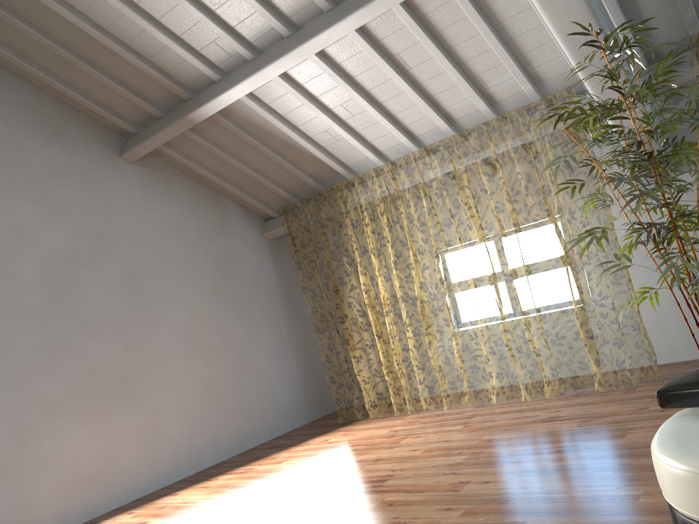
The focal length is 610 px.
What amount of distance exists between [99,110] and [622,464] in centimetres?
528

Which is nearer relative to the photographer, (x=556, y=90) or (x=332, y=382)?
(x=556, y=90)

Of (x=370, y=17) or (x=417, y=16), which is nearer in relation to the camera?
(x=370, y=17)

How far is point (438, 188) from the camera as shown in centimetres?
1478

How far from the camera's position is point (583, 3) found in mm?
3857

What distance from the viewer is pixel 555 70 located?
203 inches

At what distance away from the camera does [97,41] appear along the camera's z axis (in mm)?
5112

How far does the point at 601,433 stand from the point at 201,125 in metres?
4.51

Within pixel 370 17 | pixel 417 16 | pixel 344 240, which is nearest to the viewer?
pixel 370 17

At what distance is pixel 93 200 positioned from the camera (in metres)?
5.80

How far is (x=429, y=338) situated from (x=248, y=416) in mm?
16420

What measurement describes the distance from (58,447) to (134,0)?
3.64 metres

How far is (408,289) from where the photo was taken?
51.1ft

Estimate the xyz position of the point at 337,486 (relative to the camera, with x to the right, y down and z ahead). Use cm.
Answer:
(-8, 156, 419)

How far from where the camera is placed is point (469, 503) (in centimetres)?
323

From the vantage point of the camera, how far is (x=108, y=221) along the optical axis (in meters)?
5.88

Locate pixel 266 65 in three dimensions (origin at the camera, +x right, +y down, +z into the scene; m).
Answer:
(-0.67, -1.59, 4.92)

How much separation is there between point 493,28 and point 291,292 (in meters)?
4.13

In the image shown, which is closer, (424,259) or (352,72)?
(352,72)

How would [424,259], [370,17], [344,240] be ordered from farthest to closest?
[344,240] > [424,259] > [370,17]

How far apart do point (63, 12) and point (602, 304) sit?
1035cm

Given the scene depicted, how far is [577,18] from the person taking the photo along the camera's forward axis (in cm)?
397

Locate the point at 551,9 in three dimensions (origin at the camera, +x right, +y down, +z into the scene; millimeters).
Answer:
(1307, -1633, 3909)
